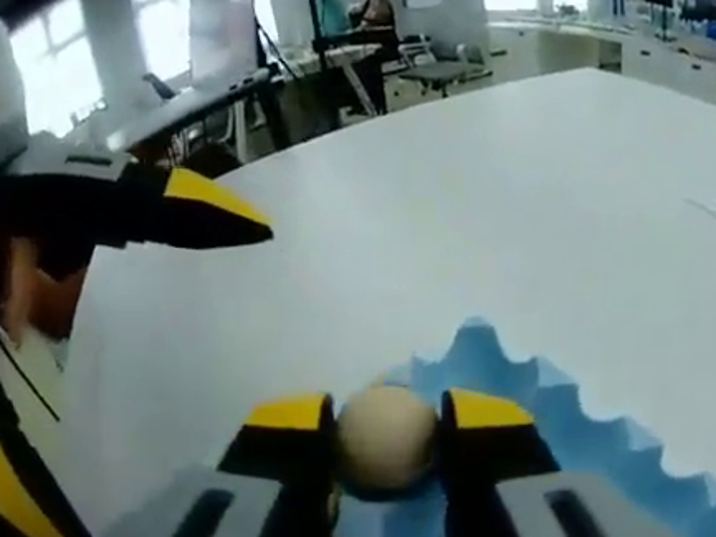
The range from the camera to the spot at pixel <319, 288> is 24.6 cm.
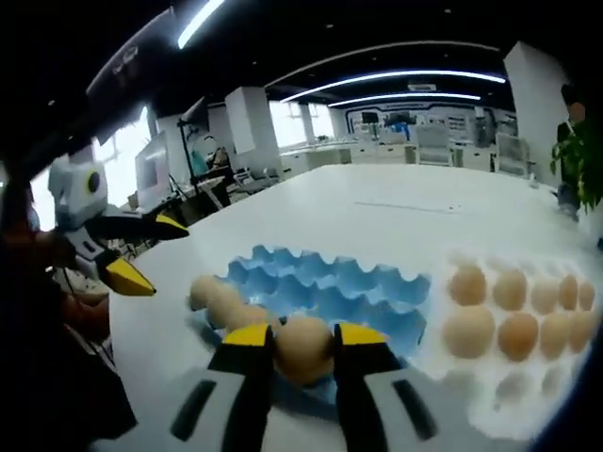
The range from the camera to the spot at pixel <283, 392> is 12.1 cm.
